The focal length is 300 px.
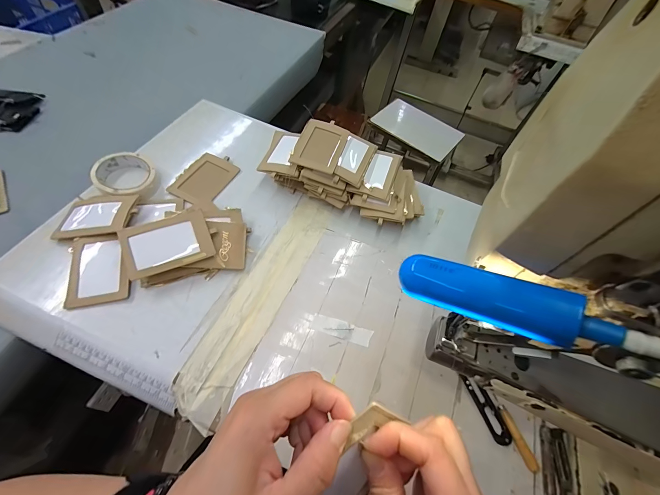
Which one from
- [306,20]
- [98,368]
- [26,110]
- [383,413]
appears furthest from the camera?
[306,20]

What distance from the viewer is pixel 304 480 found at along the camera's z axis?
16.2cm

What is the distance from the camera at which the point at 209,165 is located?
1.773ft

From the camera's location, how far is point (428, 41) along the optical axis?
203.8 cm

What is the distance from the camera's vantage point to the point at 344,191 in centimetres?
49.7

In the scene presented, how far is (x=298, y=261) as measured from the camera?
471 mm

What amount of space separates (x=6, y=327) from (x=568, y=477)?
0.718 meters

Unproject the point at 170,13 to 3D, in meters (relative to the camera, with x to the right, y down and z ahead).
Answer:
(-0.493, -0.722, 0.924)

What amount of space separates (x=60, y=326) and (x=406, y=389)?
1.476ft

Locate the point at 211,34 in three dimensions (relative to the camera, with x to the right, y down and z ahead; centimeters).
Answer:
(-37.5, -67.3, 94.6)

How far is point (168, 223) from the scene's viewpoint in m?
0.423

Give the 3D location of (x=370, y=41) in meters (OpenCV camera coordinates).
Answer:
(0.218, -1.098, 1.598)

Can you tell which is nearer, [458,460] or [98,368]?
[458,460]

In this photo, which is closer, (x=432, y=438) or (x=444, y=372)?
(x=432, y=438)

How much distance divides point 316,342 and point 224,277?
0.540 ft

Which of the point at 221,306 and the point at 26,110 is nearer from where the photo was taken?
the point at 221,306

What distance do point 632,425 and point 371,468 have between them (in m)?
0.240

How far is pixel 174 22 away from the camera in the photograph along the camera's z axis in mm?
925

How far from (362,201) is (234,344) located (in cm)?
28.7

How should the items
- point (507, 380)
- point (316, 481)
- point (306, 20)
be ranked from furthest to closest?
point (306, 20)
point (507, 380)
point (316, 481)

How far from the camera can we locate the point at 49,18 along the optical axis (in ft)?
5.146

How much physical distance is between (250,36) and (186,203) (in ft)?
2.488

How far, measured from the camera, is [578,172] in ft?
0.326
